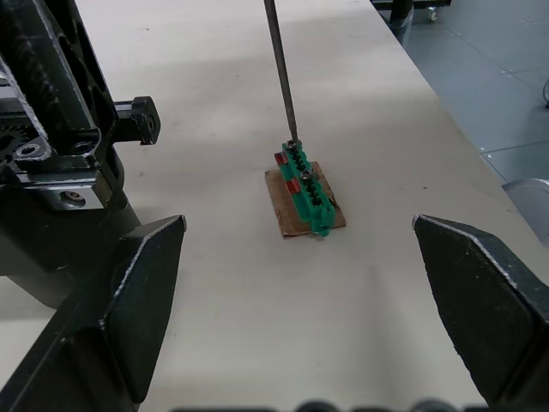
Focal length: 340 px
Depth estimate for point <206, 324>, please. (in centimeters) Approximately 11.9 cm
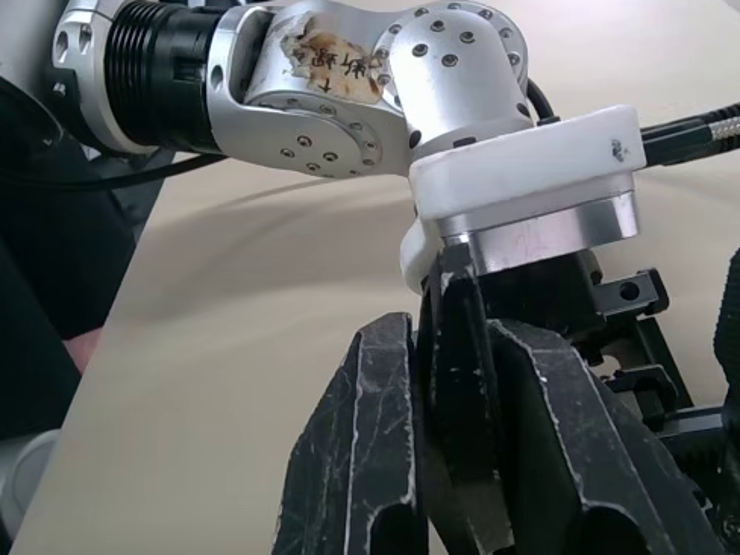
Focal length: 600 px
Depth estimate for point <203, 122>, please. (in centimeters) Approximately 23.1 cm
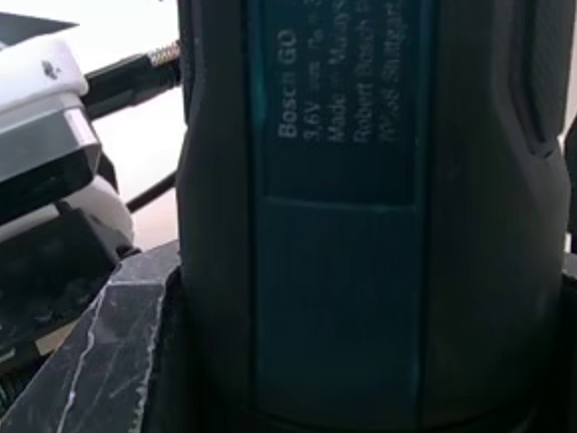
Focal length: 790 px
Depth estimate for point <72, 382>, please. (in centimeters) Approximately 6.6 cm
